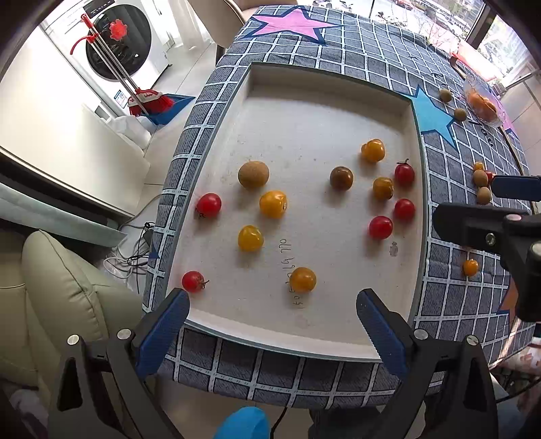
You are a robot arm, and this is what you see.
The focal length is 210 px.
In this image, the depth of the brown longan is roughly 0.18 m.
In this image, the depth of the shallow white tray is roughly 0.22 m.
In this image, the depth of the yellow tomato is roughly 0.17 m.
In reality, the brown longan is 0.03 m wide.
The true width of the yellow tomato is 0.02 m.
